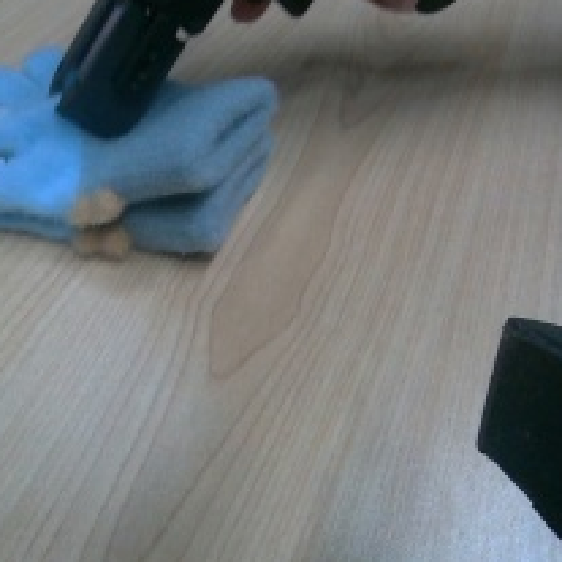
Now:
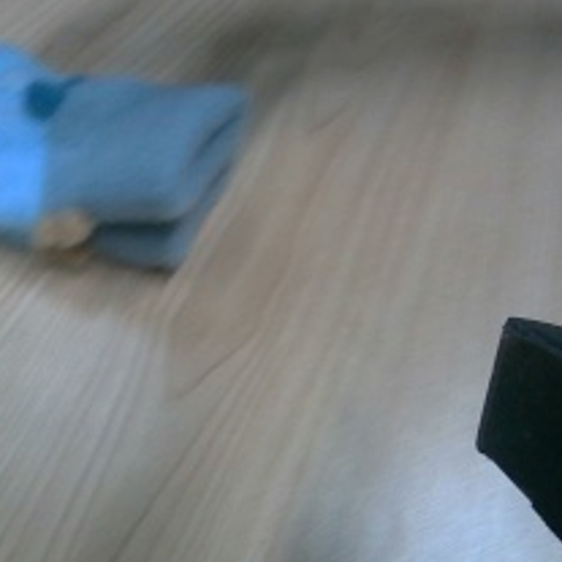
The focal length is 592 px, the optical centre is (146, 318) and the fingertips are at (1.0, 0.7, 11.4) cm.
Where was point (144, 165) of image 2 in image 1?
[172, 142]
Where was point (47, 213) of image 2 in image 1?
[82, 193]
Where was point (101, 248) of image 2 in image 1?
[140, 233]
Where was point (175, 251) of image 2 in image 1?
[212, 234]
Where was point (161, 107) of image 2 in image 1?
[191, 99]
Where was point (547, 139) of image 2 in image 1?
out of view
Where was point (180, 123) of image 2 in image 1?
[207, 107]
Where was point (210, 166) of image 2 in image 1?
[239, 147]
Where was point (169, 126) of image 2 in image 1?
[197, 110]
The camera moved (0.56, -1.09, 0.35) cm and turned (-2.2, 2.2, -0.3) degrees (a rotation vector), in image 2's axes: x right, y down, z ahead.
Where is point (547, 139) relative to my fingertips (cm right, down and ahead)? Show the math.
Match in image 1: out of view, so can't triangulate
Depth by eye ≈ 21.7 cm
Right of the camera ≈ 14.9 cm
Down from the camera ≈ -6.6 cm
Offset = (right, down, depth) - fingertips = (14.9, -6.6, 21.7) - (1.0, 0.7, 11.4) = (13.9, -7.3, 10.3) cm
Between the fingers? no
